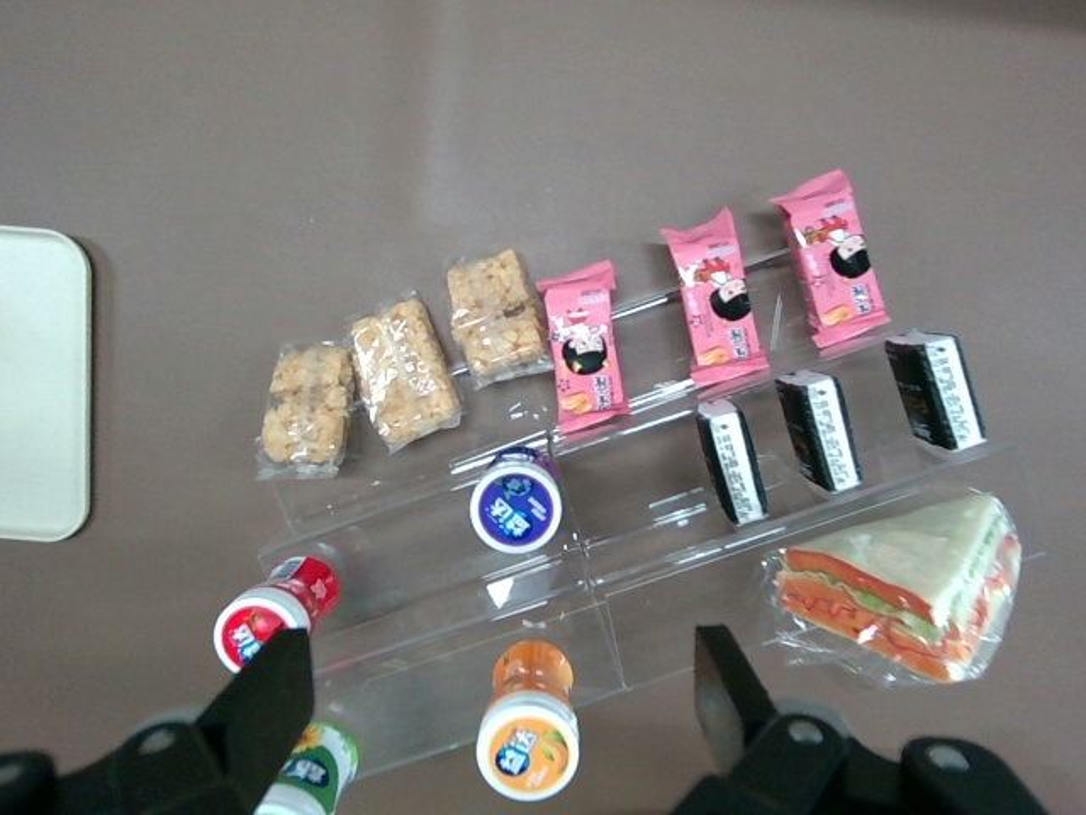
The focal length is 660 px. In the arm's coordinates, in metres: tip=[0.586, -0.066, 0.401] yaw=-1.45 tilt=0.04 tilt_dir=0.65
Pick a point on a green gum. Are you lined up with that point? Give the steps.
Green gum: at (319, 770)
Spot straight below the gripper: (552, 429)
Error right in the image ≈ -0.144 m
Error up in the image ≈ -0.190 m
Image right, in the arm's axes = (cos(yaw), sin(yaw)) = (cos(-1.45), sin(-1.45)) = (0.121, -0.993)
Image up, in the arm's axes = (-sin(yaw), cos(yaw)) = (0.993, 0.121)
Move = error right · image right + error up · image up = -0.144 · (0.121, -0.993) + (-0.190) · (0.993, 0.121) = (-0.206, 0.120) m
New position = tip + move = (0.586, -0.066) + (-0.206, 0.120) = (0.380, 0.054) m
Length of the move = √((-0.206)² + 0.120²) = 0.238 m
Lined up (within 0.02 m)? 0.238 ≥ 0.02, so no
